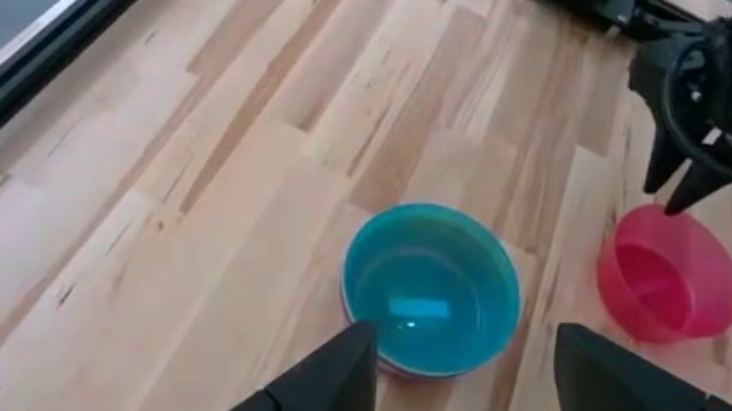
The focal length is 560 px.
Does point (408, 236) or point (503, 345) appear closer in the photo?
point (503, 345)

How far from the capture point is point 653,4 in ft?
2.087

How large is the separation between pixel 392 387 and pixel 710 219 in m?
0.373

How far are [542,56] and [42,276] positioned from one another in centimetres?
49.4

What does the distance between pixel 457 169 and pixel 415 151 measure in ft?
0.129

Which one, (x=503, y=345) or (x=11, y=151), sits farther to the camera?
(x=11, y=151)

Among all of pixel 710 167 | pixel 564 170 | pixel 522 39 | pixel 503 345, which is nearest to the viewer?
pixel 503 345

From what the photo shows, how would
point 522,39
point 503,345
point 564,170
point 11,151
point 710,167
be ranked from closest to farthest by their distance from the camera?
point 503,345, point 710,167, point 11,151, point 564,170, point 522,39

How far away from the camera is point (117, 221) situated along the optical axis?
16.00 inches

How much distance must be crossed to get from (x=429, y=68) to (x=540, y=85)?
0.120 m

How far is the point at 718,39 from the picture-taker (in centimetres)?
38.7

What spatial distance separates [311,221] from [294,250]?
1.13 inches

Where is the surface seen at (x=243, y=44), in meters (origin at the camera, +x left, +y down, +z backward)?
(0.104, -0.139, -0.515)

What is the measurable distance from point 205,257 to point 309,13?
0.270 metres

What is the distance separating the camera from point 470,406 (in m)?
0.382

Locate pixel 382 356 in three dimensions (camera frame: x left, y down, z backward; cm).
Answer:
(-1.1, 9.9, -36.1)

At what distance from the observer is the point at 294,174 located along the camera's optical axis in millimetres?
455

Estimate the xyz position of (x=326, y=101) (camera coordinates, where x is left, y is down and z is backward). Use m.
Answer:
(0.032, -0.089, -0.501)

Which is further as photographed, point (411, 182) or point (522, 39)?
point (522, 39)

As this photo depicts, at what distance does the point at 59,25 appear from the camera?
464mm

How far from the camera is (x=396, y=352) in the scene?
1.233 ft

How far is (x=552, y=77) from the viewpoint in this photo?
1.911 ft

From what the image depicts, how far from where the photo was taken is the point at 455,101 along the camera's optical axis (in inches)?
21.01
